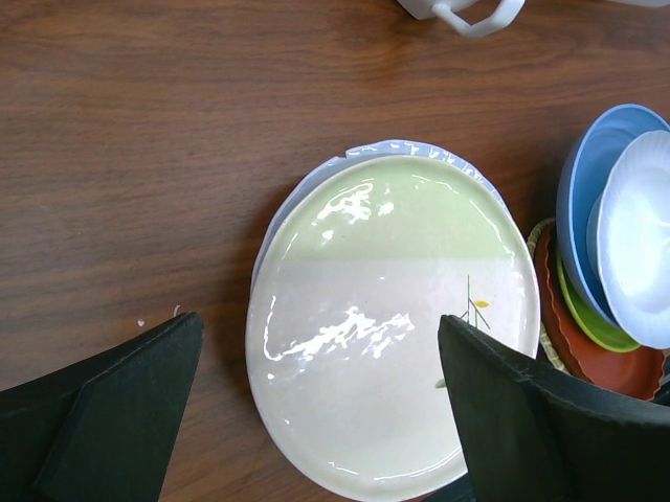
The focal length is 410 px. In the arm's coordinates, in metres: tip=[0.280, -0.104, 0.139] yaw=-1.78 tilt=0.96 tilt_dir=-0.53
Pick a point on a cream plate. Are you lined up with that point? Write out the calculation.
Cream plate: pixel (401, 243)
Spot straight below the gripper: (268, 306)
Offset right in the image ~ 0.083 m
Offset up in the image ~ 0.036 m
Image right, in the arm's axes = (cos(yaw), sin(yaw)) = (cos(-1.78), sin(-1.78)) = (-0.208, -0.978)
Image up, in the arm's axes = (-sin(yaw), cos(yaw)) = (0.978, -0.208)
Move = offset right * image right + offset up * image up = 0.083 * (-0.208, -0.978) + 0.036 * (0.978, -0.208) = (0.018, -0.089) m
New position = tip + move = (0.280, -0.104) + (0.018, -0.089) = (0.298, -0.193) m
Length of the move = sqrt(0.018**2 + (-0.089)**2) = 0.091 m
Lined up (within 0.02 m)? 0.091 >= 0.02, so no
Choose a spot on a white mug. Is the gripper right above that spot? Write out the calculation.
White mug: pixel (487, 25)
Spot straight below the gripper: (268, 306)
Offset right in the image ~ 0.128 m
Offset up in the image ~ 0.170 m
Image right, in the arm's axes = (cos(yaw), sin(yaw)) = (cos(-1.78), sin(-1.78)) = (-0.208, -0.978)
Image up, in the arm's axes = (-sin(yaw), cos(yaw)) = (0.978, -0.208)
Move = offset right * image right + offset up * image up = 0.128 * (-0.208, -0.978) + 0.170 * (0.978, -0.208) = (0.140, -0.161) m
New position = tip + move = (0.280, -0.104) + (0.140, -0.161) = (0.420, -0.265) m
Length of the move = sqrt(0.140**2 + (-0.161)**2) = 0.213 m
Lined up (within 0.02 m)? 0.213 >= 0.02, so no
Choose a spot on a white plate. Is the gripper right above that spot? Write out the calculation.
White plate: pixel (633, 211)
Spot straight below the gripper: (268, 306)
Offset right in the image ~ 0.333 m
Offset up in the image ~ 0.074 m
Image right, in the arm's axes = (cos(yaw), sin(yaw)) = (cos(-1.78), sin(-1.78)) = (-0.208, -0.978)
Image up, in the arm's axes = (-sin(yaw), cos(yaw)) = (0.978, -0.208)
Move = offset right * image right + offset up * image up = 0.333 * (-0.208, -0.978) + 0.074 * (0.978, -0.208) = (0.003, -0.341) m
New position = tip + move = (0.280, -0.104) + (0.003, -0.341) = (0.283, -0.445) m
Length of the move = sqrt(0.003**2 + (-0.341)**2) = 0.341 m
Lined up (within 0.02 m)? 0.341 >= 0.02, so no
